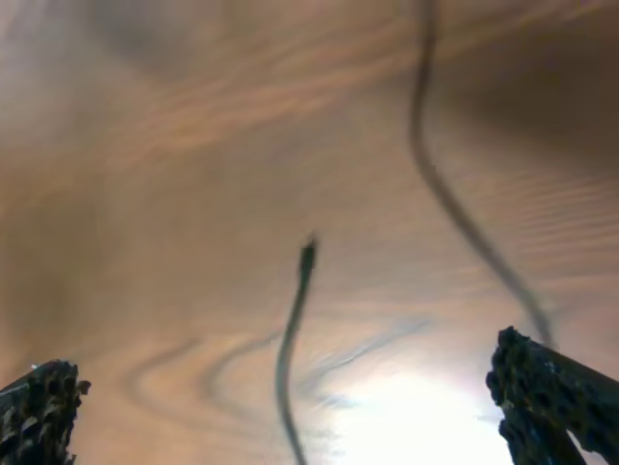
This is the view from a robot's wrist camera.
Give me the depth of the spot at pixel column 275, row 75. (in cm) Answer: The camera is 36.5 cm from the spot at pixel column 275, row 75.
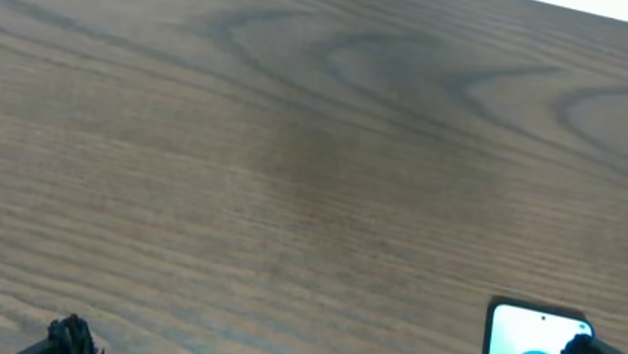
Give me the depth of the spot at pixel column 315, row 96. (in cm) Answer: The camera is 38.9 cm from the spot at pixel column 315, row 96.
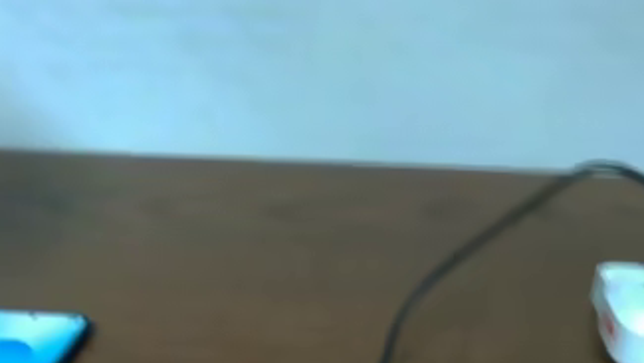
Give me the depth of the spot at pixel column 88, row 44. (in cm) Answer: The camera is 63.4 cm from the spot at pixel column 88, row 44.
